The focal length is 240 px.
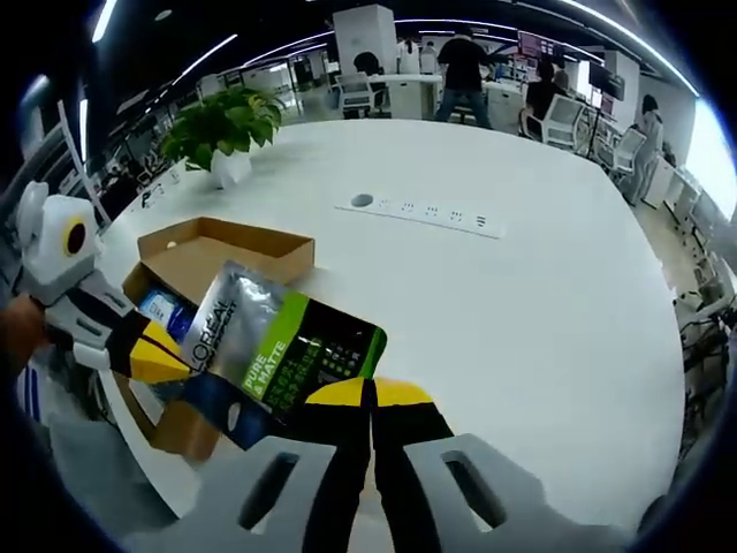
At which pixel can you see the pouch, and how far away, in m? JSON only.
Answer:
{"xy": [275, 350], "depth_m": 0.142}

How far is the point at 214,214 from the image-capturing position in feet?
1.654

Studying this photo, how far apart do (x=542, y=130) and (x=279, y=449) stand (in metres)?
2.561

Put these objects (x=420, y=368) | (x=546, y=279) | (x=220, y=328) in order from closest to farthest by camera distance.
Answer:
(x=220, y=328) → (x=420, y=368) → (x=546, y=279)

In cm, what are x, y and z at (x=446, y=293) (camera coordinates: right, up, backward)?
(9.4, -2.5, -28.5)

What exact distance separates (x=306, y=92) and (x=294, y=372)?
5.996m

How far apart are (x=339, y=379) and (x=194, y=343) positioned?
112mm

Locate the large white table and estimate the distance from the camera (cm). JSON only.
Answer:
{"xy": [517, 300], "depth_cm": 26.1}

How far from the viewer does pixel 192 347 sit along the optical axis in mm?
138

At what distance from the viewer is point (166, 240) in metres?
0.335

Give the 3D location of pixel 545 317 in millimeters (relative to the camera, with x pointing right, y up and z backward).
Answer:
(217, -55, -239)

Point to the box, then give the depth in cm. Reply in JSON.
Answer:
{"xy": [236, 244], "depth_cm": 36.8}

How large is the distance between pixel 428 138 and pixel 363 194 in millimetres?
357

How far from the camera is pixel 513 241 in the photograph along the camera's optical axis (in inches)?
12.81

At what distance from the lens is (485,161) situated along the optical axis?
1.652 ft

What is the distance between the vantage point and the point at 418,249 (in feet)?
1.105

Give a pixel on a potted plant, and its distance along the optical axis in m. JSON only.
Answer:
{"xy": [225, 121], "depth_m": 0.443}

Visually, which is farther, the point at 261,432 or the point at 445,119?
the point at 445,119

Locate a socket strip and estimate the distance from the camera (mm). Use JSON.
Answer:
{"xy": [422, 213], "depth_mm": 388}

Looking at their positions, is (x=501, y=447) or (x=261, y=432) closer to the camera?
(x=261, y=432)

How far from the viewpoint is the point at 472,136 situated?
24.74 inches

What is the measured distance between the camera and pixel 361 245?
0.355 metres
